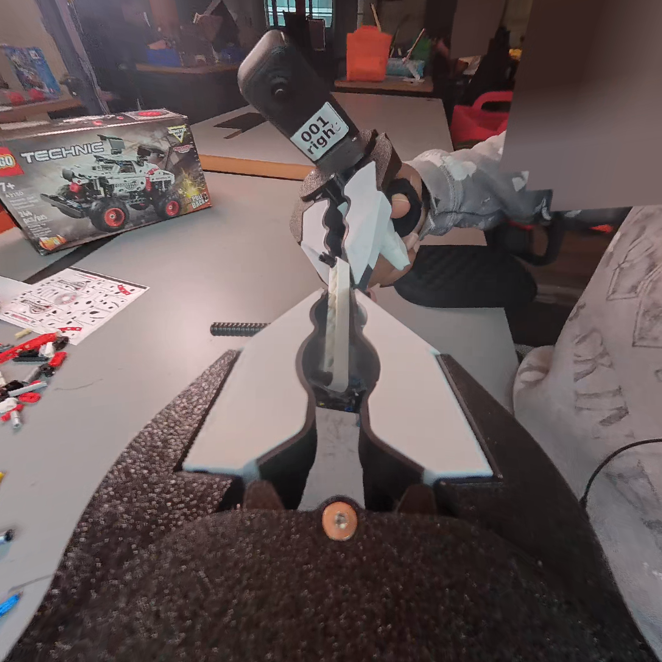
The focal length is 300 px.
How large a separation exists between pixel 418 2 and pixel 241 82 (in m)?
5.360

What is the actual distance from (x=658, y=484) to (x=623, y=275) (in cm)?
13.5

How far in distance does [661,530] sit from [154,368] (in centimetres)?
37.6

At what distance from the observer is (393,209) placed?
20.0 centimetres

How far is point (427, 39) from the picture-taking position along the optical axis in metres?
2.960

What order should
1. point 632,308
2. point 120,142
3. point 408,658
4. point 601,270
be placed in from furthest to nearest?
1. point 120,142
2. point 601,270
3. point 632,308
4. point 408,658

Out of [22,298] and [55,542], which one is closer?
[55,542]

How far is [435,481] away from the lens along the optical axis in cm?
6.3

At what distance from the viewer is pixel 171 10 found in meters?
2.635

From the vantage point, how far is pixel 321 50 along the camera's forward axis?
11.768ft

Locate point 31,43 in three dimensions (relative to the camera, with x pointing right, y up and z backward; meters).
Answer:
(-2.754, 2.657, -2.839)

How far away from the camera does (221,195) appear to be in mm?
618

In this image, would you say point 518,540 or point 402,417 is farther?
point 402,417

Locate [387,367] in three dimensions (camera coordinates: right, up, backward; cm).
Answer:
(1.7, -1.1, -9.0)

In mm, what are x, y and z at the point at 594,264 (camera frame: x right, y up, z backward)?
(1554, 395, -1740)

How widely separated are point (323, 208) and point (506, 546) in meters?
0.209

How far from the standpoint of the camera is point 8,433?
0.260 m

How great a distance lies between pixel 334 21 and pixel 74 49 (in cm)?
488.8

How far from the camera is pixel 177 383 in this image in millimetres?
294

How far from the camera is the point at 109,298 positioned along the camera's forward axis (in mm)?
384

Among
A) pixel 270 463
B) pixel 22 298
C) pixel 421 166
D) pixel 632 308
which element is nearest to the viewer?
pixel 270 463

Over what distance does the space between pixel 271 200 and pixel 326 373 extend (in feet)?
1.836

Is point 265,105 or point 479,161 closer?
point 265,105
